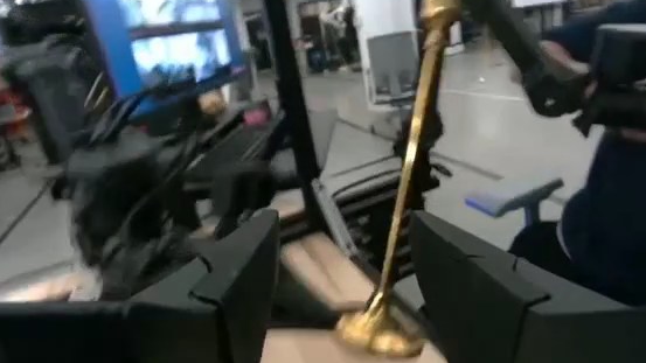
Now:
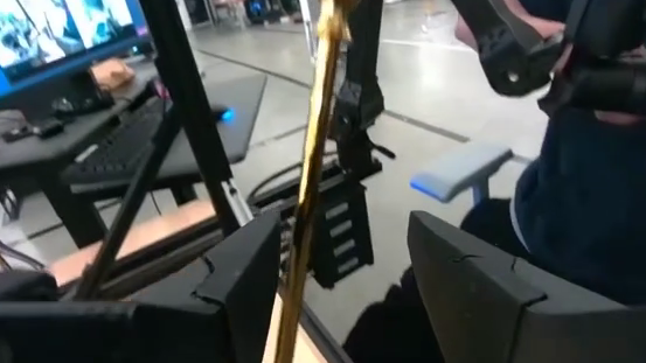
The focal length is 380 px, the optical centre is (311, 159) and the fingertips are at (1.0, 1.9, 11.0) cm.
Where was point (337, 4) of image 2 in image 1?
[442, 30]
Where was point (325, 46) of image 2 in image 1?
[433, 54]
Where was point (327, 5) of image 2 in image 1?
[436, 30]
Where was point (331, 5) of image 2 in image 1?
[439, 30]
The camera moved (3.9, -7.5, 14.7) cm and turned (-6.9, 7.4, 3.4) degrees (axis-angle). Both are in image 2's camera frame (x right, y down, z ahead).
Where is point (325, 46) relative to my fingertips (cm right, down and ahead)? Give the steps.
Same point in image 1: (433, 54)
Lens distortion: small
Corrected for the turn = (433, 54) rotated by (6.9, -7.4, -3.4) degrees = (377, 1)
Parallax in x = 377 - 325 = 52 px
Pixels from centre = 377 - 311 = 66 px
Depth = (focal length * move right - pixels from centre * move ahead) / parallax = (380 * 3.9 - 66 * 14.7) / 52 = (1482 - 970.2) / 52 = 511.8 / 52 = 9.8 cm
Right of the camera = (x - centre x) * depth / focal length = (325 - 311) * 9.8 / 380 = 0.4 cm
Down from the camera = (y - centre y) * depth / focal length = (46 - 159) * 9.8 / 380 = -2.9 cm
Offset = (right, down, depth) - fingertips = (0.4, -2.9, 9.8) - (1.0, 1.9, 11.0) = (-0.6, -4.8, -1.2) cm
Between the fingers? no
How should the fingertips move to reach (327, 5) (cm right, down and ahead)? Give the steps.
Same point in image 1: (436, 30)
Lens distortion: small
Corrected for the turn = (436, 30) rotated by (6.9, -7.4, -3.4) degrees = (379, -24)
Parallax in x = 379 - 327 = 52 px
Pixels from centre = 379 - 311 = 68 px
Depth = (focal length * move right - pixels from centre * move ahead) / parallax = (380 * 3.9 - 68 * 14.7) / 52 = (1482 - 999.6) / 52 = 482.4 / 52 = 9.3 cm
Right of the camera = (x - centre x) * depth / focal length = (327 - 311) * 9.3 / 380 = 0.4 cm
Down from the camera = (y - centre y) * depth / focal length = (5 - 159) * 9.3 / 380 = -3.8 cm
Offset = (right, down, depth) - fingertips = (0.4, -3.8, 9.3) - (1.0, 1.9, 11.0) = (-0.6, -5.7, -1.7) cm
Between the fingers? no
